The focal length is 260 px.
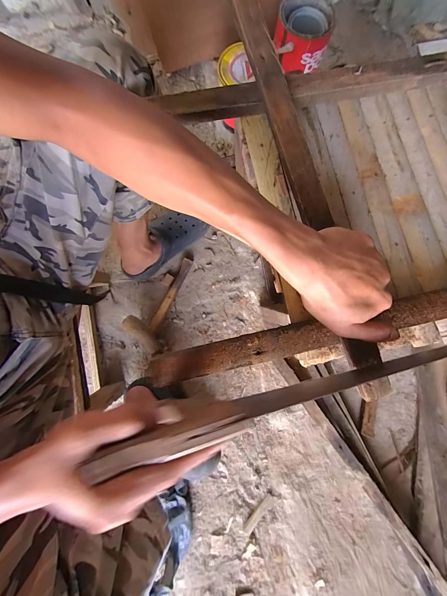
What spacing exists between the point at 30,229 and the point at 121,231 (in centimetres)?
19.5

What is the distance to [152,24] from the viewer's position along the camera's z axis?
58.5 centimetres

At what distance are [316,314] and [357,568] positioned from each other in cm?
76.4

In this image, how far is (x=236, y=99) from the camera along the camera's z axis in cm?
28.9

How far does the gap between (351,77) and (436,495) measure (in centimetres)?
89.7

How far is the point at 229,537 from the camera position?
0.75 metres

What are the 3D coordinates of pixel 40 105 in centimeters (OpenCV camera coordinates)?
(-13.3, -14.4, 17.9)

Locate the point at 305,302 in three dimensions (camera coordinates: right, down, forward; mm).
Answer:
(82, -2, 256)

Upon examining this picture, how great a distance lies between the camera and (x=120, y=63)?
0.29 metres

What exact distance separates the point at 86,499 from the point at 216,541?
2.299ft

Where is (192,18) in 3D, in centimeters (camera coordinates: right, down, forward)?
(-8.6, -77.2, 59.9)

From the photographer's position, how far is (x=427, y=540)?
2.282 ft

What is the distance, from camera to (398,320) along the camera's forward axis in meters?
0.29

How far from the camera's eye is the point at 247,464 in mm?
755

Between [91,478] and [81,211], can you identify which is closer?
[91,478]

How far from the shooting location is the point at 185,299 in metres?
0.75

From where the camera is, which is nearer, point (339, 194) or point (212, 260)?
point (339, 194)

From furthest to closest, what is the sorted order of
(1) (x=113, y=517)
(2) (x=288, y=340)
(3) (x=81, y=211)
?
(3) (x=81, y=211)
(2) (x=288, y=340)
(1) (x=113, y=517)

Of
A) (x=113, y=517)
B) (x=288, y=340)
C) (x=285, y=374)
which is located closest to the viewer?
(x=113, y=517)

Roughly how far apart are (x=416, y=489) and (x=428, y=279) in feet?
2.13

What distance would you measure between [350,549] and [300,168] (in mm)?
855

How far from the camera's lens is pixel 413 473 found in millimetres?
692
